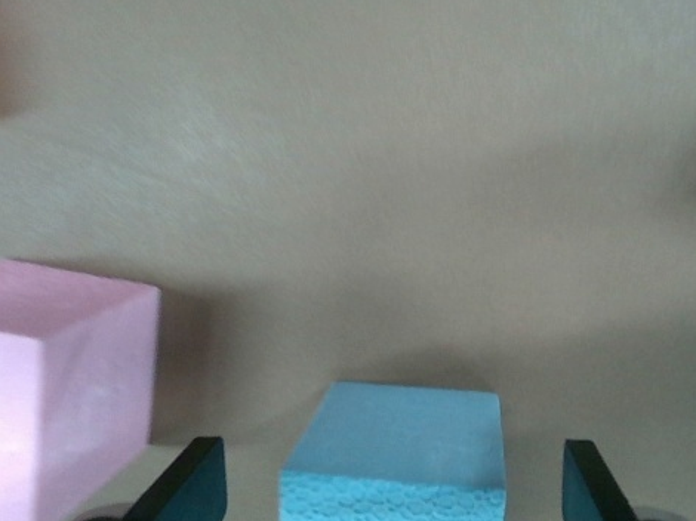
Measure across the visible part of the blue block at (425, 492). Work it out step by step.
Physical span ≈ 5.8 cm
Endpoints: (280, 492), (504, 492)
Apparent span = 504 - 280 = 224 px
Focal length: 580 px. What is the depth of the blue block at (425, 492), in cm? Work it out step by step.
Depth = focal length × physical span / apparent span = 580 × 5.8 / 224 = 15.0 cm
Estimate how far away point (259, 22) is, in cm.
18.8
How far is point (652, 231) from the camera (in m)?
0.191
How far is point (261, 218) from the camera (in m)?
0.199
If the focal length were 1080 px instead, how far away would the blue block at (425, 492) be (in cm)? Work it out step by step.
Depth = focal length × physical span / apparent span = 1080 × 5.8 / 224 = 28.0 cm
